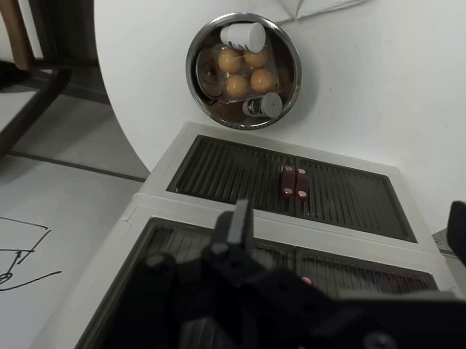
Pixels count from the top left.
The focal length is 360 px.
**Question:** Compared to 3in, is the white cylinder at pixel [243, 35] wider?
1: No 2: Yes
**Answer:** 1

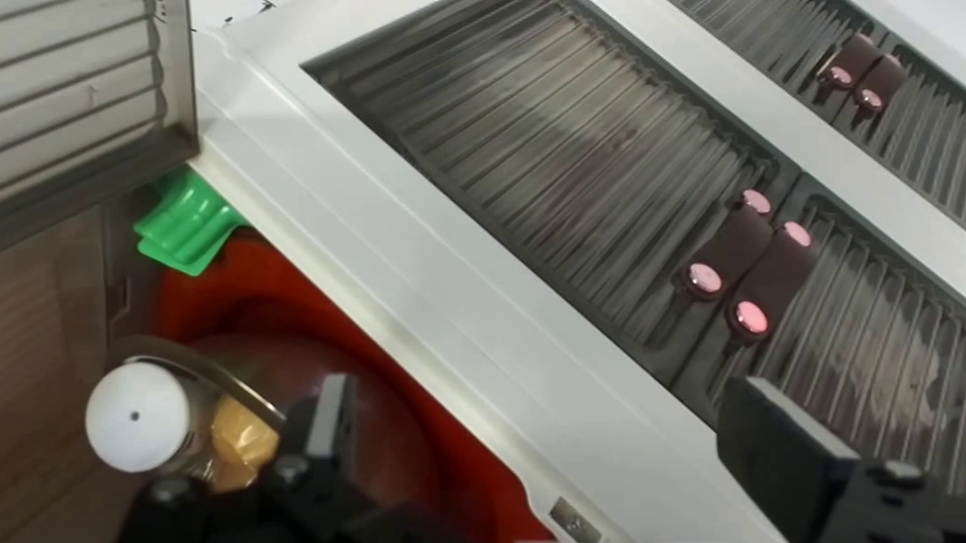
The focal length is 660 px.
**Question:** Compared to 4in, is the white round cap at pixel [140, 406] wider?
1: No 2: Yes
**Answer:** 1

